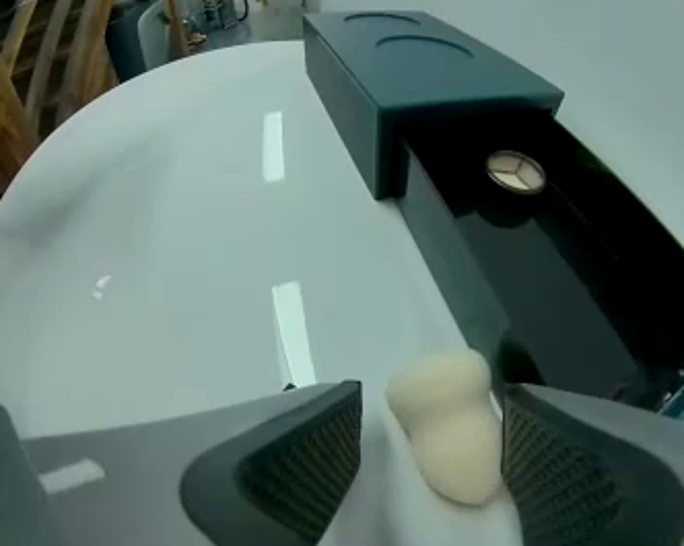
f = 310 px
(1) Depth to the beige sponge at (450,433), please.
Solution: 11.5cm
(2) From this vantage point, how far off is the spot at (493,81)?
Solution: 17.2cm
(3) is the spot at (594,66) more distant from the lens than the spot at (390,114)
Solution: yes
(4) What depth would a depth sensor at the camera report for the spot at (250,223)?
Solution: 20.4cm
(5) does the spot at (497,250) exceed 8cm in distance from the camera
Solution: yes
